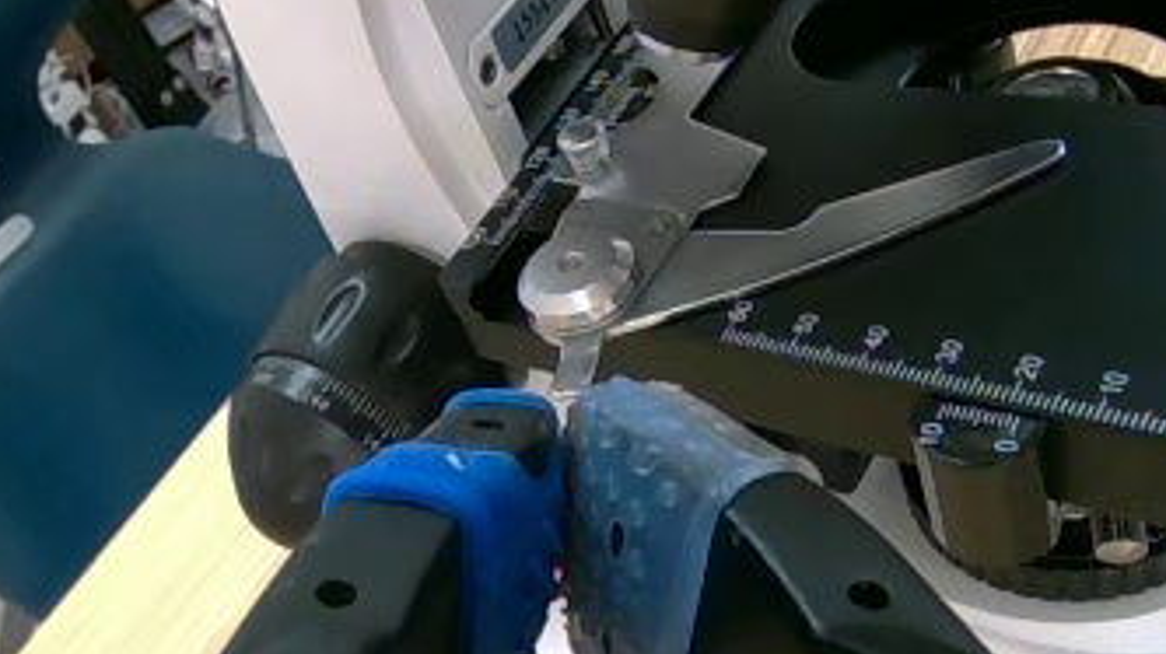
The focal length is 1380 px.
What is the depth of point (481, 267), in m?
0.216
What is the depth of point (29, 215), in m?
1.258
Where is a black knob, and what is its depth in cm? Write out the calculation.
Location: (978, 456)
Edges: (927, 493), (1041, 475)
Apparent size = √((1041 - 927)² + (493 - 475)²) = 115 px
Actual size ≈ 1.3 cm
Depth = focal length × actual size / apparent size = 1380 × 1.3 / 115 = 15.6 cm
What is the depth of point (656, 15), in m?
0.185
